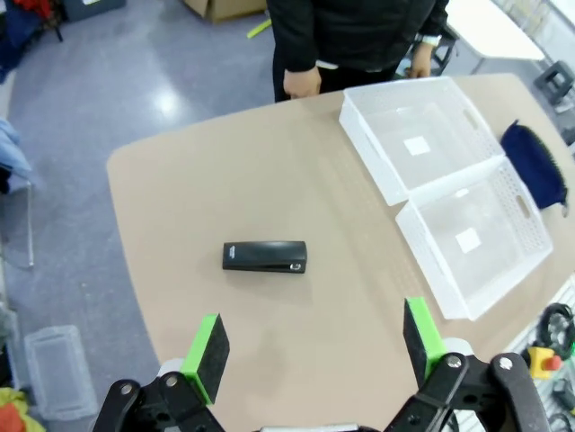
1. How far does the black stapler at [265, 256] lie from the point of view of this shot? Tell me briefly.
I'd say 0.42 meters.
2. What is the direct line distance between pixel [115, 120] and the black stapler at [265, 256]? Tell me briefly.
Around 1.58 meters, point to point.
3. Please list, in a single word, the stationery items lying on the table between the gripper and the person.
Stapler
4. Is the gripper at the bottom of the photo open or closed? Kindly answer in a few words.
The gripper is open.
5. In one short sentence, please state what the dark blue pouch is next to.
The dark blue pouch is next to the white plastic baskets.
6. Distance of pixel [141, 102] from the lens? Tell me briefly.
It's roughly 1.63 meters from the lens.
